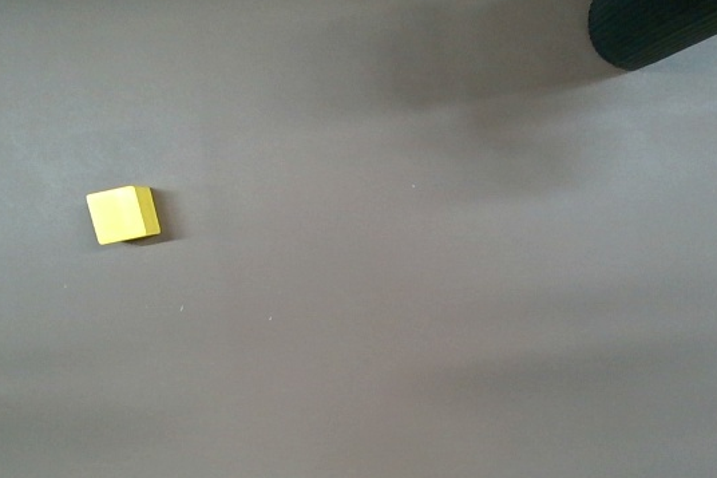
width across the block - 6.2 centimeters
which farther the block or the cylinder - the block
